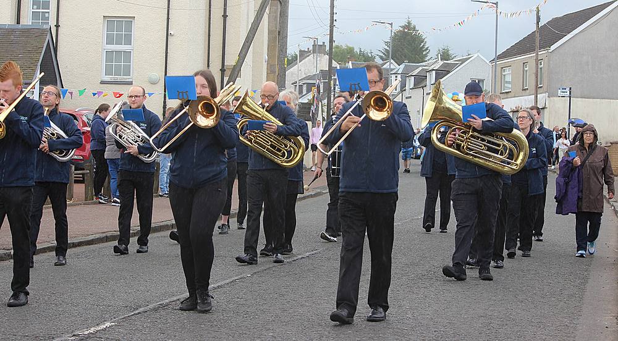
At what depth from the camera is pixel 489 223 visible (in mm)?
9188

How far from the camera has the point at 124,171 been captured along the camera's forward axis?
10.6 meters

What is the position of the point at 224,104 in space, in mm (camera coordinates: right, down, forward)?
(-719, -566, 7309)

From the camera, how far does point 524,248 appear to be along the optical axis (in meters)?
11.4

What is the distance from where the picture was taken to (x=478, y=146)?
9125 mm

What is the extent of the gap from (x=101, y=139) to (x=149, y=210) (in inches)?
260

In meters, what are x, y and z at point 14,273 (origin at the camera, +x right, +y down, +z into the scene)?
(-2.48, 0.87, 7.22)

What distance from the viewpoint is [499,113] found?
9.07m

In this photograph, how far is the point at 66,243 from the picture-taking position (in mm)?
9742

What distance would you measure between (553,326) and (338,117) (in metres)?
2.41

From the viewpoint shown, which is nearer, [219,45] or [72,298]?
[72,298]

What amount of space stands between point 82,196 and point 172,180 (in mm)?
12149

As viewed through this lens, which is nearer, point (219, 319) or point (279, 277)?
point (219, 319)

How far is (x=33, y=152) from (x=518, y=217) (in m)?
6.33

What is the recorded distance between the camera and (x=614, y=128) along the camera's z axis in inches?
2030

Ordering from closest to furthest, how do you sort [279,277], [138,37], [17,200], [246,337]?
[246,337] < [17,200] < [279,277] < [138,37]

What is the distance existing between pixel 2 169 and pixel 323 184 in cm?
2048

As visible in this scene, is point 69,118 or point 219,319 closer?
point 219,319

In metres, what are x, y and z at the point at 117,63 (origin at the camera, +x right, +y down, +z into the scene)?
(-6.11, -3.41, 27.39)

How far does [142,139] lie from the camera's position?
1036 centimetres

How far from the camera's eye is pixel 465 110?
350 inches

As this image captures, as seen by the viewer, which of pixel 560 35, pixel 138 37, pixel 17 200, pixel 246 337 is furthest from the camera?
pixel 560 35

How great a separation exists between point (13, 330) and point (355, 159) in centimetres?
288
